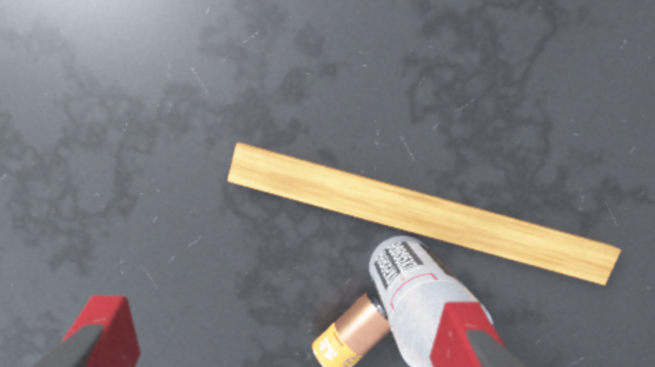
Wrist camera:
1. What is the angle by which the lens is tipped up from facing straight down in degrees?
~9 degrees
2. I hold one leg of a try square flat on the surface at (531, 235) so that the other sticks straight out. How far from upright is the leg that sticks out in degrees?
~1 degree
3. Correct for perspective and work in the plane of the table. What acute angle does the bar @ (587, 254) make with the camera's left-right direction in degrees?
~16 degrees
